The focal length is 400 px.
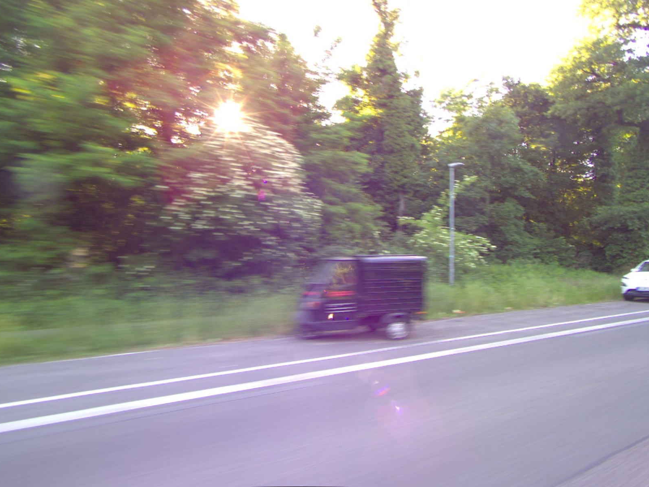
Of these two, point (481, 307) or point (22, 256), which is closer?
point (22, 256)

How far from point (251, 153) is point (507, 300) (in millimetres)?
9107

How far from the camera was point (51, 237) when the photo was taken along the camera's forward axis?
1011cm

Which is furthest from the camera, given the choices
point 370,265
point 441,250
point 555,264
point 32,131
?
point 555,264

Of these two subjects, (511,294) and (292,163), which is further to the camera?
(511,294)

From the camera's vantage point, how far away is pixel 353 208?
58.5 ft

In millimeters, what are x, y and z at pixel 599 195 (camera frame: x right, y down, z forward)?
(20618, -3478, 31262)

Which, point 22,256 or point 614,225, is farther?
point 614,225

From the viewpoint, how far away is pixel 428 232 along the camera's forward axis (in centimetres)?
1932

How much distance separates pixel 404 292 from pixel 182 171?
6608 mm

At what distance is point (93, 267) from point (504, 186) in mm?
25109

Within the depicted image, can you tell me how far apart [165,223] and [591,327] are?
34.9 feet

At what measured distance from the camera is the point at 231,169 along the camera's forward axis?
34.1 feet

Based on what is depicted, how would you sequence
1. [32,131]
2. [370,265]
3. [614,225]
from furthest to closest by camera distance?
[614,225] > [32,131] > [370,265]

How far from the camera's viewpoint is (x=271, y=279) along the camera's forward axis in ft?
43.9

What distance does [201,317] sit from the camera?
25.6 ft

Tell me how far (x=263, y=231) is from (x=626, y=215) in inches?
1020

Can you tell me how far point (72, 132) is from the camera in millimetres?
9627

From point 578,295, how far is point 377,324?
10471 millimetres

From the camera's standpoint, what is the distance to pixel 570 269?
24.0 m

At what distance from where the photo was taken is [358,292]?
7660 millimetres

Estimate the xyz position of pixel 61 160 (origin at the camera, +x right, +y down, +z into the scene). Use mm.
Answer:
(-5944, -1796, 8692)

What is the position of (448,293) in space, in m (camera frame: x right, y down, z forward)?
(3.63, 1.41, 11.97)
